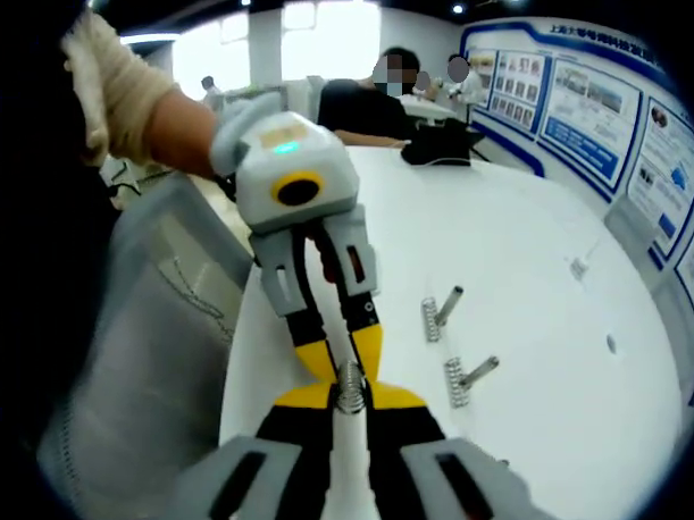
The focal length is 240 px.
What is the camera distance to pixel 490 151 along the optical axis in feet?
9.219

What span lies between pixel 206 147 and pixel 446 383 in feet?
1.180

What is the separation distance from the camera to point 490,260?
332mm

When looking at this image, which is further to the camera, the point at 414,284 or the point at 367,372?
the point at 414,284

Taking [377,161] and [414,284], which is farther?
[377,161]

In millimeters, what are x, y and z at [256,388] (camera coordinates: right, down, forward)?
(-88, 123, 194)

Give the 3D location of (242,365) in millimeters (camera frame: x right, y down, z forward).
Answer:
(-107, 106, 211)

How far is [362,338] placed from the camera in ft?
0.487

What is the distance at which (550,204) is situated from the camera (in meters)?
0.525

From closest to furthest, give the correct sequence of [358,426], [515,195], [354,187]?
[354,187]
[358,426]
[515,195]

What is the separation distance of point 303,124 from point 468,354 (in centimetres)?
26.0

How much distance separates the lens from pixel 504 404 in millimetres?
176

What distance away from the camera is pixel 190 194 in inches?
9.09

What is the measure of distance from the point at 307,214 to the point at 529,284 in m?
0.353

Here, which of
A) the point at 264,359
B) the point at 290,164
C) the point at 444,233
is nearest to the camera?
the point at 290,164

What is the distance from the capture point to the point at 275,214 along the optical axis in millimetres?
138

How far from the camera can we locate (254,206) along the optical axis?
0.410 feet

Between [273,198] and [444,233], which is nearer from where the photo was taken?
[273,198]

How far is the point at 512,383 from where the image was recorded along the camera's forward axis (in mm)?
193

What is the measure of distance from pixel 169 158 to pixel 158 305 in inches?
6.98

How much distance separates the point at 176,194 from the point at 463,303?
1.215ft

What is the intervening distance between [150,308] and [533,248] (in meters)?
0.600

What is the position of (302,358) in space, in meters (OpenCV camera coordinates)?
(-0.029, 0.064, 0.145)
